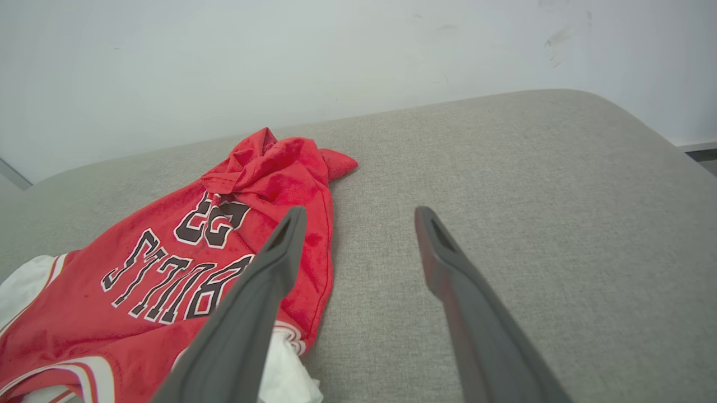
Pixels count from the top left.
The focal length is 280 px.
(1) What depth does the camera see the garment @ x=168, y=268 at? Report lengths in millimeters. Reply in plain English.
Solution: Its depth is about 247 millimetres.
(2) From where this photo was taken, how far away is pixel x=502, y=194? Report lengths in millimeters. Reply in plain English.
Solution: Somewhere near 260 millimetres.
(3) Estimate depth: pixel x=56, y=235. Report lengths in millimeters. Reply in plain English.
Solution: Approximately 347 millimetres.
